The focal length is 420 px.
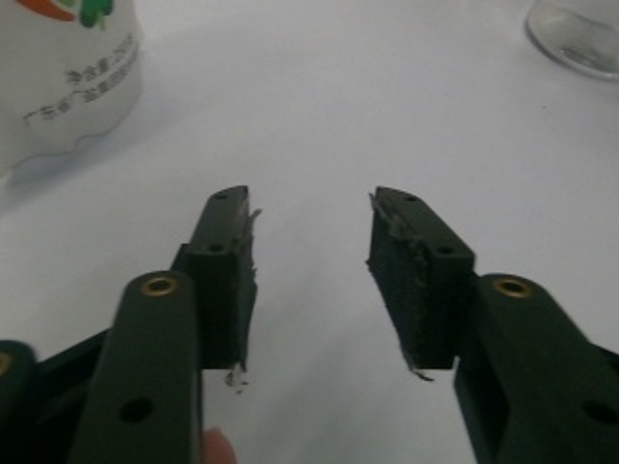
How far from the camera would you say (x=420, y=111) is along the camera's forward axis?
208 mm

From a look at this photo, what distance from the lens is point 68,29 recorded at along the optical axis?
0.130 m

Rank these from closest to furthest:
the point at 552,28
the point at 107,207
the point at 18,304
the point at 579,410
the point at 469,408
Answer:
the point at 579,410 → the point at 469,408 → the point at 18,304 → the point at 107,207 → the point at 552,28

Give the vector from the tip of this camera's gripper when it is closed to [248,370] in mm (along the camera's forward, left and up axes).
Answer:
(16, 22, -40)

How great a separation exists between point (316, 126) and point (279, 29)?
0.244 feet

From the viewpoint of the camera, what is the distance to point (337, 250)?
15.7cm

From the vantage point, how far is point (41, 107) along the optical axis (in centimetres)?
13.9

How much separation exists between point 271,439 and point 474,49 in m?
0.233

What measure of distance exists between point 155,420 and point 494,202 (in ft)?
0.555

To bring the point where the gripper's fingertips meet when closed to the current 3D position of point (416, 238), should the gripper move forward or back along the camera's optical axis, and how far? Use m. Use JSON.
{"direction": "back", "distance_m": 0.028}

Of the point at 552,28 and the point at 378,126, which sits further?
the point at 552,28

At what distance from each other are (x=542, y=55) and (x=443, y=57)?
0.213 feet

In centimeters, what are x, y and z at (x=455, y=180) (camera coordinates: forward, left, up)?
(18.7, -6.3, 2.2)

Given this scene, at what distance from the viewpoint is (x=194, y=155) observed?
170 millimetres

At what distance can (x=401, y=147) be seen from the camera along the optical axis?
7.56 inches

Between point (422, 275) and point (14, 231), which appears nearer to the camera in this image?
point (422, 275)

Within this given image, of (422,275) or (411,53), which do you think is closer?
(422,275)

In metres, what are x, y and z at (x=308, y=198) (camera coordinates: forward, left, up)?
(0.168, 0.001, 0.013)

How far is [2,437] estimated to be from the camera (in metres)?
0.047

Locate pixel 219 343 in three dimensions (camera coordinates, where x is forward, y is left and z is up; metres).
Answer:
(0.081, 0.018, -0.022)

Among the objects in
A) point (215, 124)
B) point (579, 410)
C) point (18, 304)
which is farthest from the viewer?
point (215, 124)

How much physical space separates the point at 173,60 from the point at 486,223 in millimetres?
161

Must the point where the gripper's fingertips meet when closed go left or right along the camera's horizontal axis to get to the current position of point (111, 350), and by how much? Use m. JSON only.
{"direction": "left", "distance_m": 0.032}

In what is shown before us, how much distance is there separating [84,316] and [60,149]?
0.227ft

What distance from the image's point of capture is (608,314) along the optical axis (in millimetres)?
162

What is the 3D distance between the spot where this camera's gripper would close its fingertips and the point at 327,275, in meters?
0.041

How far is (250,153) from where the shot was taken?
17.5 centimetres
